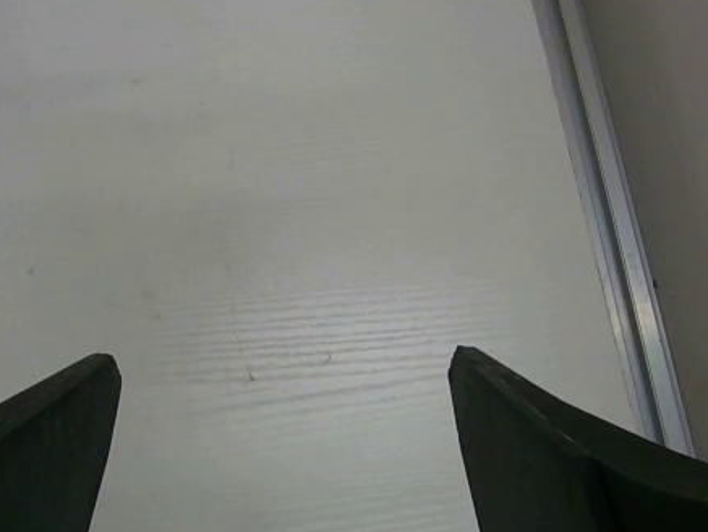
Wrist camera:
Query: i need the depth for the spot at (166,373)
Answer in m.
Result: Approx. 0.298 metres
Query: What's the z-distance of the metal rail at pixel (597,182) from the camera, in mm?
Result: Approx. 370 millimetres
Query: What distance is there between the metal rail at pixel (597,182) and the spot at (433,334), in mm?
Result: Approx. 138 millimetres
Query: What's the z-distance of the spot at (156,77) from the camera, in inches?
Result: Approx. 13.7 inches
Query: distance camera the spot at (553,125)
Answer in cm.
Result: Approx. 35.7 centimetres
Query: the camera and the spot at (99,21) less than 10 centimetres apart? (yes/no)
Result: No
